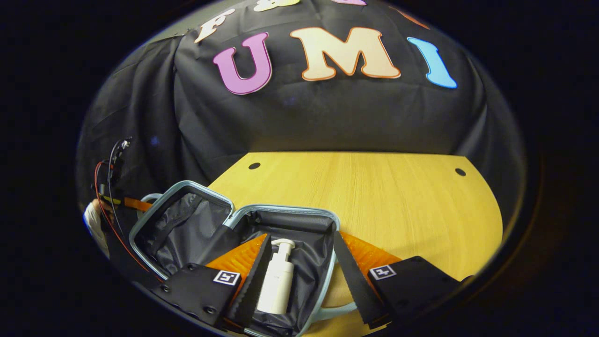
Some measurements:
Q1. How far does the camera sit from the table at <375, 197>? Measure in millimetres.
A1. 378

Q2. How far does the camera sit from the surface at <352, 145>? Measure in millimetres.
A2. 596

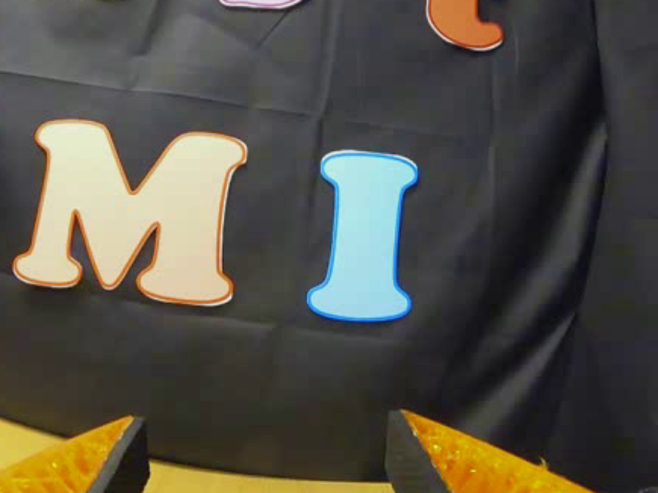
Q3. How far does the camera sit from the surface at <139, 380>? Measure in millimetres.
A3. 746

Q4. How far does the camera sit from the surface at <68, 159>? Measure in millimetres.
A4. 721

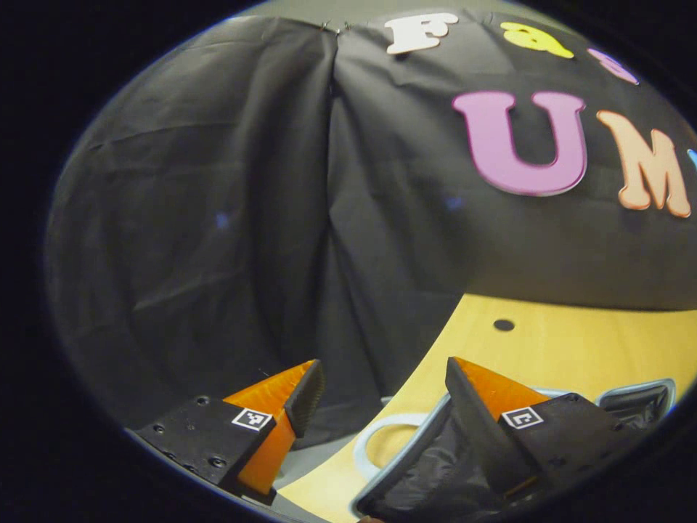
Q5. How far does the camera sit from the surface at <351, 164>? Measure in millimetres.
A5. 633

Q6. How far does the camera sit from the wooden table at <575, 341>? Measure in millimetres.
A6. 287

